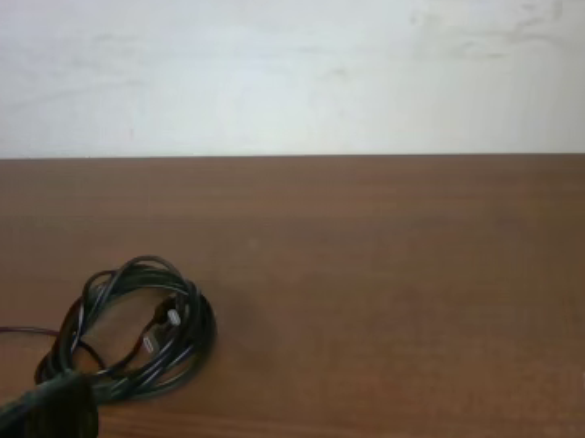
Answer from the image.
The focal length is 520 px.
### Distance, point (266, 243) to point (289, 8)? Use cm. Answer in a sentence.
The distance separating point (266, 243) and point (289, 8) is roughly 26.7 cm.

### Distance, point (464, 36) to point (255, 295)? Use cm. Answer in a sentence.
The distance separating point (464, 36) and point (255, 295) is roughly 36.0 cm.

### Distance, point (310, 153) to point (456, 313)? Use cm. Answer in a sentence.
The distance separating point (310, 153) and point (456, 313) is roughly 32.9 cm.

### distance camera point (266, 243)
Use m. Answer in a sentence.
The depth of point (266, 243) is 0.476 m.

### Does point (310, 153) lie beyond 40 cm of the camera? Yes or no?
yes

